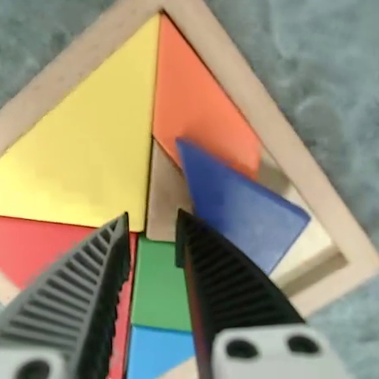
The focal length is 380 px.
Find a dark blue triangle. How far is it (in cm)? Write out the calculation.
Position in the image: (245, 204)
Opposite edges: (182, 162), (291, 246)
Apparent size = √((291 - 182)² + (246 - 162)²) = 138 px
Real size ≈ 4.4 cm
Depth = focal length × real size / apparent size = 380 × 4.4 / 138 = 12.1 cm
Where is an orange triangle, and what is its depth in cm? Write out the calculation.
Position in the image: (195, 103)
Opposite edges: (156, 137), (221, 87)
Apparent size = √((221 - 156)² + (137 - 87)²) = 82 px
Real size ≈ 2.4 cm
Depth = focal length × real size / apparent size = 380 × 2.4 / 82 = 11.1 cm
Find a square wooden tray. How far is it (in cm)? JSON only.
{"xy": [28, 114], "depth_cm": 11.6}
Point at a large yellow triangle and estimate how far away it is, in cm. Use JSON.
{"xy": [78, 145], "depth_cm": 11.7}
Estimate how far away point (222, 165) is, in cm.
11.4
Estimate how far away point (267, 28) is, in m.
0.115
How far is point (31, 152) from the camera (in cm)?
11.8
